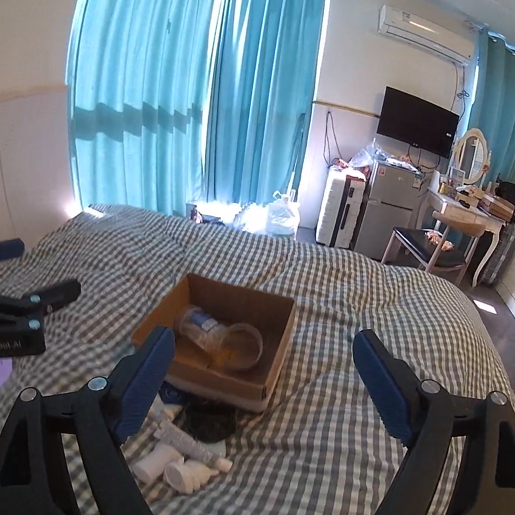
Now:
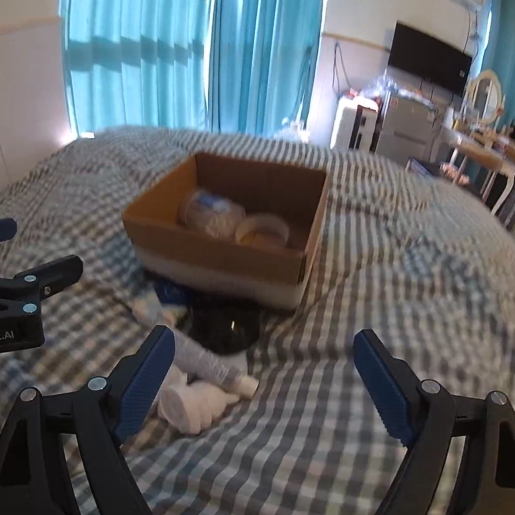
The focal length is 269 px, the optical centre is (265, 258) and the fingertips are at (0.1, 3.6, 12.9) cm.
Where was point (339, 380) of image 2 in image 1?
[285, 466]
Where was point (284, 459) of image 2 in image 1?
[243, 513]
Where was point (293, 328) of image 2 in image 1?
[260, 425]
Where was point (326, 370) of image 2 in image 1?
[279, 458]
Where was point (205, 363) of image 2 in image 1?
[196, 450]
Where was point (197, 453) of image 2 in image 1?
[191, 505]
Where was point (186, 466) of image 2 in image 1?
[184, 513]
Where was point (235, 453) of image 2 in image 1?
[214, 507]
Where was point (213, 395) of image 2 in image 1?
[201, 470]
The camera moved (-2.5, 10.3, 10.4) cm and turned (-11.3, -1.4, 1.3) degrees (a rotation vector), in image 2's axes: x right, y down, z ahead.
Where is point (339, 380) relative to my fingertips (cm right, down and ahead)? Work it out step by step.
In image 1: (285, 466)
Lens distortion: noticeable, but triangulation still works here
Corrected for the turn = (285, 466) rotated by (11.3, 1.4, -1.3) degrees = (293, 391)
Shift in x = 293 - 339 = -46 px
Pixels from centre = 293 - 265 = 28 px
Depth = (focal length · move right - pixels from centre · move ahead) / shift = (269 · (-2.5) - 28 · 10.4) / (-46) = (-672.5 - 291.2) / (-46) = -963.7 / (-46) = 20.9 cm
Right of the camera ≈ 6.4 cm
Down from the camera ≈ 10.6 cm
From the fingertips = (right, down, depth) - fingertips = (6.4, 10.6, 20.9) - (0.1, 3.6, 12.9) = (6.3, 7.0, 8.0) cm
Between the fingers? no
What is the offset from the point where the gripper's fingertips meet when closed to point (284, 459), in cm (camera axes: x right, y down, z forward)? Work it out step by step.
In image 1: (243, 513)
Lens distortion: too large to triangulate
Depth ≈ 14.2 cm
Right of the camera ≈ 1.3 cm
Down from the camera ≈ 13.4 cm
From the fingertips = (right, down, depth) - fingertips = (1.3, 13.4, 14.2) - (0.1, 3.6, 12.9) = (1.2, 9.8, 1.3) cm
Between the fingers? no
